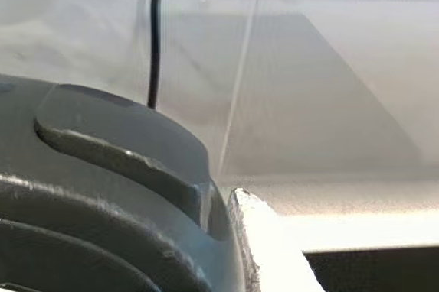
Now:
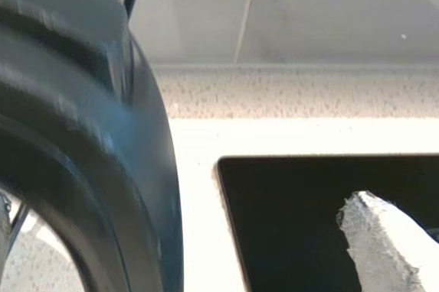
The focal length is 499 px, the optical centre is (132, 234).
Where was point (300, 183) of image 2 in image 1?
hidden
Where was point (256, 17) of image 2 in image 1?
[234, 144]
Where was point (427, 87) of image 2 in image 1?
[377, 190]
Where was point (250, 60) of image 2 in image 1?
[230, 174]
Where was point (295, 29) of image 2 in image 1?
[266, 151]
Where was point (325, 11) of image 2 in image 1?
[289, 138]
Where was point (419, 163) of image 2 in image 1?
[373, 256]
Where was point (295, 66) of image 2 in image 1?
[267, 178]
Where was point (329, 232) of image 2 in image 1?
out of view
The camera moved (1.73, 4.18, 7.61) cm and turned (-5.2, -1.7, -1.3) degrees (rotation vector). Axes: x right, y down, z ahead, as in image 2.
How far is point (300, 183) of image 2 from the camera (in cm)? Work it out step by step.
Match in image 1: hidden, so can't triangulate
Depth ≈ 38.4 cm
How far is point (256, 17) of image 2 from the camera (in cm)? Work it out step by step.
Match in image 1: (234, 144)
Lens distortion: small
Without the rotation = (234, 144) rotated by (5.2, 1.7, 1.3) degrees = (254, 98)
Disparity in y = 98 - 17 = 81 px
Pixels from centre = 98 - 234 = -136 px
Depth = (focal length · move down - pixels from centre · move ahead) / disparity = (499 · 4.18 - (-136) · 7.61) / 81 = (2085.82 - (-1034.96)) / 81 = 3120.78 / 81 = 38.5 cm
